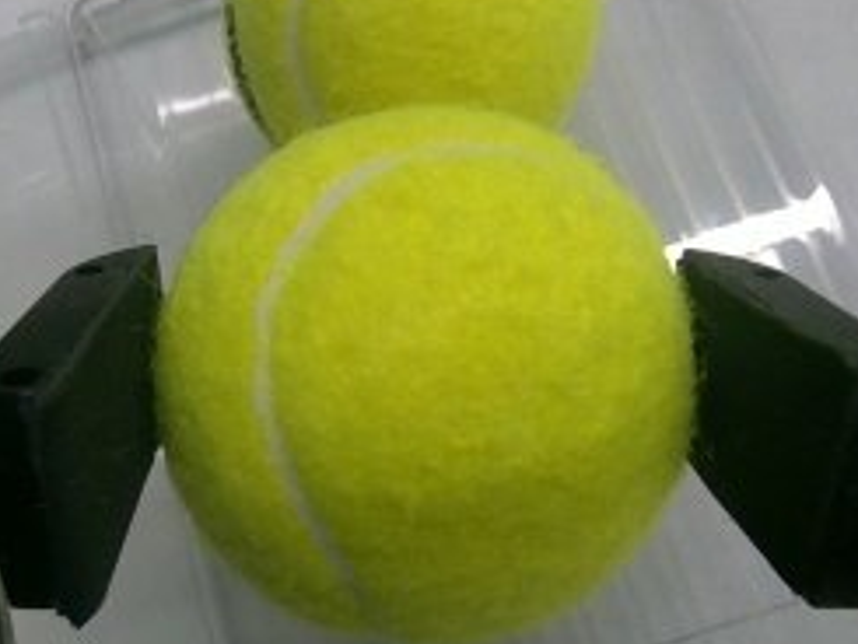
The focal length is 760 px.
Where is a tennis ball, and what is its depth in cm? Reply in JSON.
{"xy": [425, 348], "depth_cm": 8.0}
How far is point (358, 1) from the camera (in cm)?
11.2
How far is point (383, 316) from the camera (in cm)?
8.1
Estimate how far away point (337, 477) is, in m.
0.082
